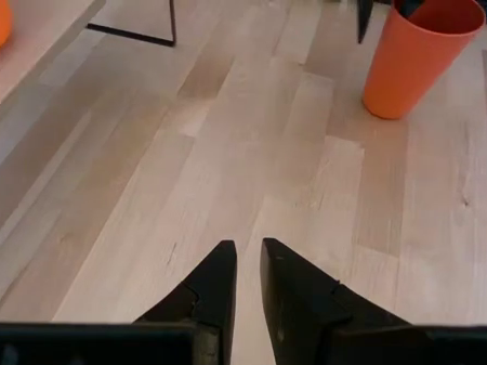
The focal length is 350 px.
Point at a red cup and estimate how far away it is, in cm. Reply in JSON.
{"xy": [420, 54], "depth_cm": 33.5}
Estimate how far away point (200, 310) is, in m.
0.064
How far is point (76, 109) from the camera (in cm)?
42.1
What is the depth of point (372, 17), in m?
0.532
